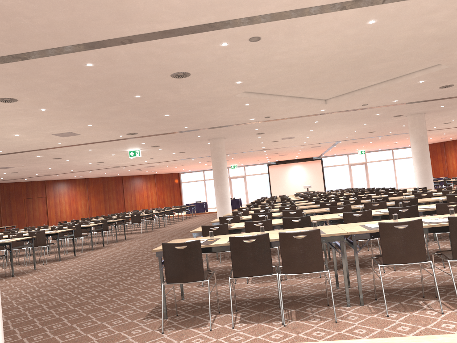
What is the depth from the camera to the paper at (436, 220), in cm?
467.2
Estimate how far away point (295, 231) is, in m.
4.882
